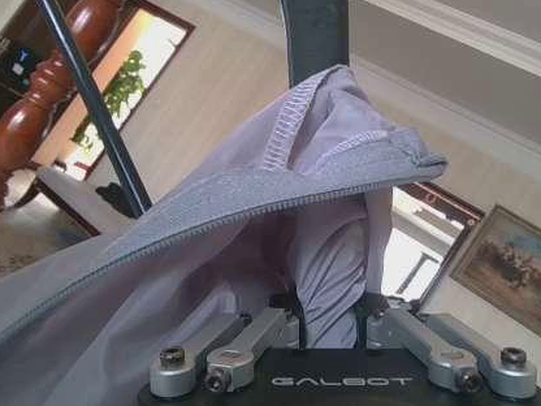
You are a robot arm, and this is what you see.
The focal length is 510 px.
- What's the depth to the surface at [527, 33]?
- I'd say 8.6 ft.
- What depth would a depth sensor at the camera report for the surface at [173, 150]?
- It's about 15.1 ft away.
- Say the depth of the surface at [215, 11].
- Close to 15.9 ft.
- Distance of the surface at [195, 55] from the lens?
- The camera is 15.7 ft from the surface at [195, 55].
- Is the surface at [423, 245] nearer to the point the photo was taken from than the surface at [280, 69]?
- Yes
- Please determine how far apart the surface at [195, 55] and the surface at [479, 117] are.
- It comes to 8.6 ft.
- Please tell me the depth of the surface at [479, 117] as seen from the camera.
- Approximately 12.0 ft.
